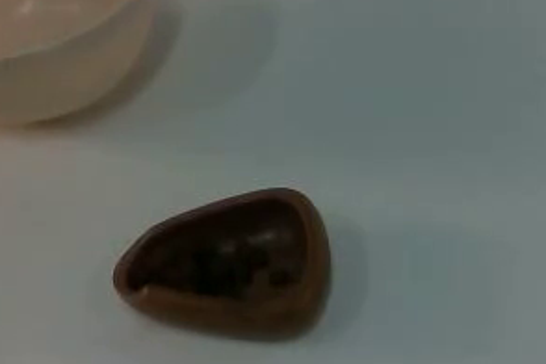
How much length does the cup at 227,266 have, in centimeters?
9.4
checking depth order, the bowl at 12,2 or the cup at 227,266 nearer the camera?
cup
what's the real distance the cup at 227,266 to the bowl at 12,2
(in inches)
9.3
